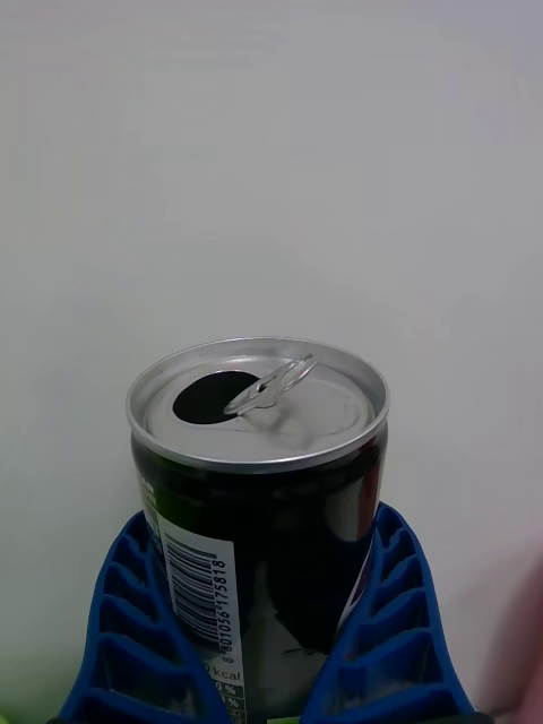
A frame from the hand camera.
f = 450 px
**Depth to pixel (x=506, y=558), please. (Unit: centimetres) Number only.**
31.4

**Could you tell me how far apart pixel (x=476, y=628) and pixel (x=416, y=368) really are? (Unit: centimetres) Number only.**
24.7

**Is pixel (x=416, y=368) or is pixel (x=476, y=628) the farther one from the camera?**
pixel (x=476, y=628)

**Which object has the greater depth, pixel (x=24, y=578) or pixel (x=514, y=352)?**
pixel (x=514, y=352)

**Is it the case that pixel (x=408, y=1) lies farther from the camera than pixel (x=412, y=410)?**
no

